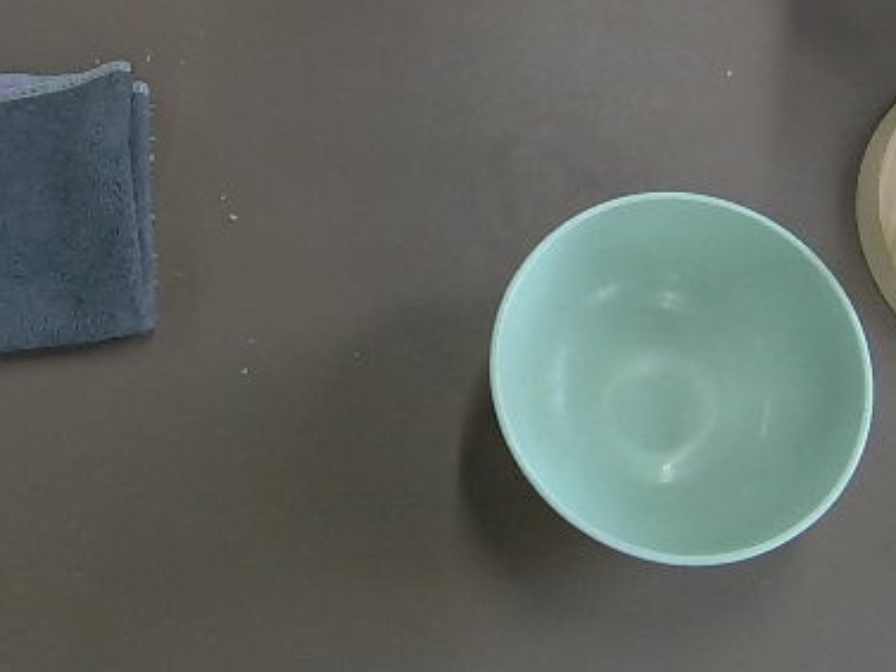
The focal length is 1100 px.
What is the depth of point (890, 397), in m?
0.440
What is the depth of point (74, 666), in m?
0.415
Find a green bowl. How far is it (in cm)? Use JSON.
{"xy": [680, 371], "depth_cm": 43.3}
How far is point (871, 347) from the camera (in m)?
0.447
